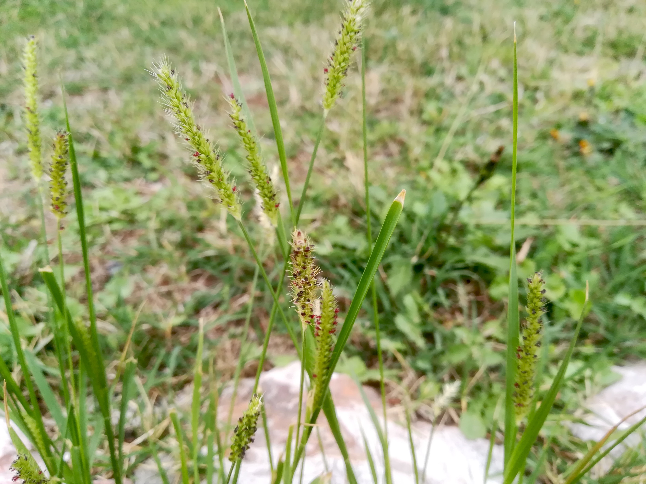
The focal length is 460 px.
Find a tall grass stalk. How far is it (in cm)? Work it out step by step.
Location: (514, 281)
Edge pixels: (504, 462), (514, 23)
Span in the image = √((514 - 504)² + (462 - 23)²) = 439 px
Actual span ≈ 16.0 cm
Distance = focal length · actual span / span in the image = 460 · 16.0 / 439 = 16.8 cm
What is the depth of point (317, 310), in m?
0.143
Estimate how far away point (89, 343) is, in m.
0.184
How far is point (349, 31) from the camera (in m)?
0.153
